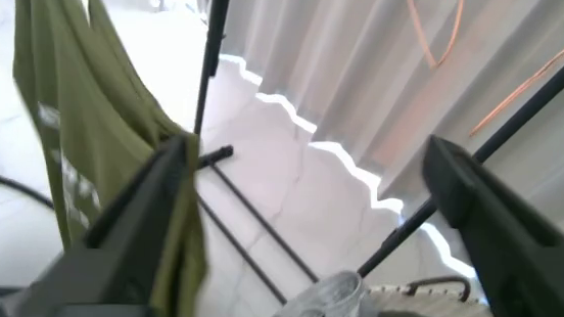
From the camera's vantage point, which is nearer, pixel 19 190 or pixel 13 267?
pixel 13 267

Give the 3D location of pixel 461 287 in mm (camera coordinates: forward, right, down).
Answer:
(696, 380, 274)

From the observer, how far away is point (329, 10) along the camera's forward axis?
4.528 ft

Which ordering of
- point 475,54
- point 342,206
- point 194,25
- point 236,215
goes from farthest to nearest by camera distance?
point 194,25, point 342,206, point 236,215, point 475,54

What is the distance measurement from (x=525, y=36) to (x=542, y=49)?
5.8cm

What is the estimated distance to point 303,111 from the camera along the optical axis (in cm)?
167.8

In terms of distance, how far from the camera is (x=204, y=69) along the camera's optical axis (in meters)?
1.00

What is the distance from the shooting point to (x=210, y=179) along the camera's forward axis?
4.359 ft

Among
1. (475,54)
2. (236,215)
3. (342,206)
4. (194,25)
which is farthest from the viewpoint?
(194,25)

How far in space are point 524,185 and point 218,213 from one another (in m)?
1.06

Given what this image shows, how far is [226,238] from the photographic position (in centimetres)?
117.5

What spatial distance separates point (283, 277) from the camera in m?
1.14

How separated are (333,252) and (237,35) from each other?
1265mm

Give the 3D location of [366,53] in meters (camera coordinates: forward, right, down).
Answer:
(1.323, 0.339, -0.421)

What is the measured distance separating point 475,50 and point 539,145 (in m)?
0.36

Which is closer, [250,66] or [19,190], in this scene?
[19,190]

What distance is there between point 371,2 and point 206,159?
34.88 inches

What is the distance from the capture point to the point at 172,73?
5.598 ft

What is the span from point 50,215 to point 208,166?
56.4cm

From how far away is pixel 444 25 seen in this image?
3.576ft

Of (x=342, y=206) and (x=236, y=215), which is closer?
(x=236, y=215)

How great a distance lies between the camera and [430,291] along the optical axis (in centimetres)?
70.9

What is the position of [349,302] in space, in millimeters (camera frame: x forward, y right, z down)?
(605, 124, 263)
